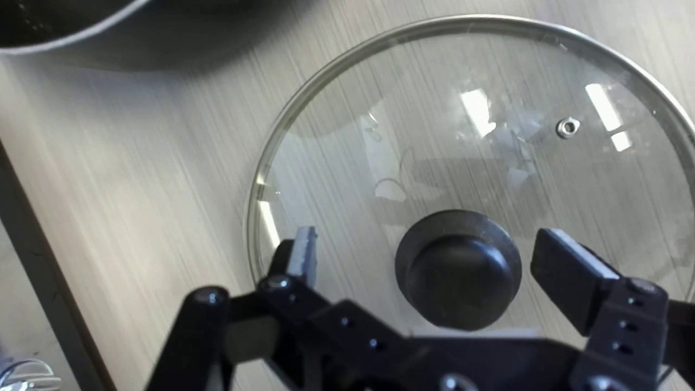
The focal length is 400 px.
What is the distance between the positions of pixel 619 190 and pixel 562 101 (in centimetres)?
5.4

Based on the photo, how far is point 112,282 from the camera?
293 millimetres

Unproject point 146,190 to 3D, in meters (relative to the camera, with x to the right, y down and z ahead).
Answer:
(-0.139, -0.004, 0.273)

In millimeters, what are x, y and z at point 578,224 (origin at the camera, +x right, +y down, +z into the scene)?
(122, 15, 212)

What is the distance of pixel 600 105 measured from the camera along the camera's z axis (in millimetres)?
199

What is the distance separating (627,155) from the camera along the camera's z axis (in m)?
0.200

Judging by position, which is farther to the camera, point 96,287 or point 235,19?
point 96,287

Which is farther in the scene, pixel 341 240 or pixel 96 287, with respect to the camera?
pixel 96 287

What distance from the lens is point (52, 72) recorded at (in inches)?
10.72

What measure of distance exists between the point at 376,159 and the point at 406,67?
0.053 m

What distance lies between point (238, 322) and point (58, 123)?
0.849 feet

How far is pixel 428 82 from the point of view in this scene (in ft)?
0.709

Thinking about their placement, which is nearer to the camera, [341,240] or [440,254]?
[440,254]

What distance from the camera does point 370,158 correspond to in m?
0.232

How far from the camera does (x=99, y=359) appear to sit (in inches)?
12.05

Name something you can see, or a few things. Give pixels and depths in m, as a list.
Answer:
- black knob (461, 283): 0.169 m

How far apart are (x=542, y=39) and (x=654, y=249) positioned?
122 millimetres

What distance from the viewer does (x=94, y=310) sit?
0.302m
